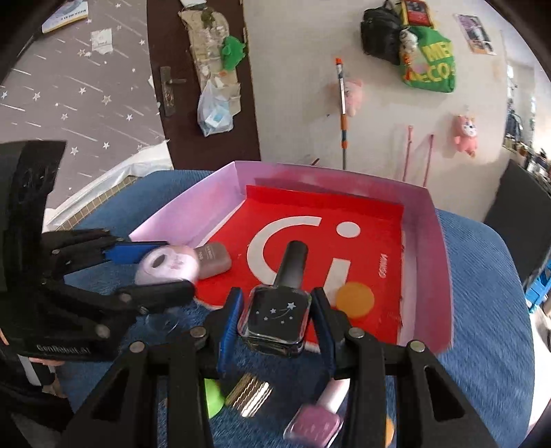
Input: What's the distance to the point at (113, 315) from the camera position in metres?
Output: approximately 0.078 metres
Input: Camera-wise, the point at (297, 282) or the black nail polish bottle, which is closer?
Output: the black nail polish bottle
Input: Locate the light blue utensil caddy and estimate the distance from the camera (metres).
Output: I can't answer that: there isn't a light blue utensil caddy in the photo.
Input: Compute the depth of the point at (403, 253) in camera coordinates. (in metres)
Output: approximately 0.230 metres
